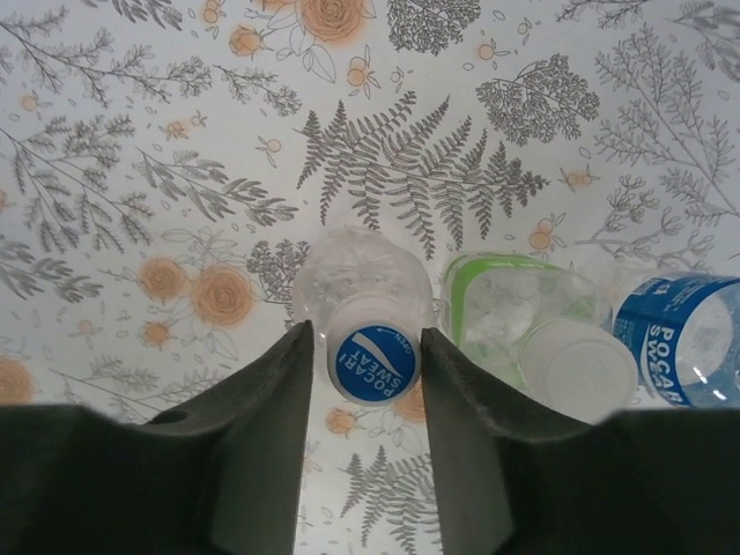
Prompt: What's the left-right separation from the fingertips to the blue-labelled bottle @ (682,334)? Give it in inches.
Response: Right 5.0 inches.

Prompt: Robot, is the white cap @ (576,368) under 6 inches from your finger tips? Yes or no?
Response: Yes.

Prompt: Fingertips to the plain bottle @ (347,278), what's the distance? Give it in inches.
Response: ~5.9 inches.

Prompt: Is the blue-printed cap @ (378,363) within a radius of 0.5 inches around the gripper fingertips? Yes or no?
Response: No.

Prompt: To grab the green-labelled bottle @ (496,308), do I steer left or right?
Response: Right.

Prompt: The green-labelled bottle @ (496,308): still ahead of the fingertips after they advance 0.7 inches in the direction they face? Yes or no?
Response: Yes.

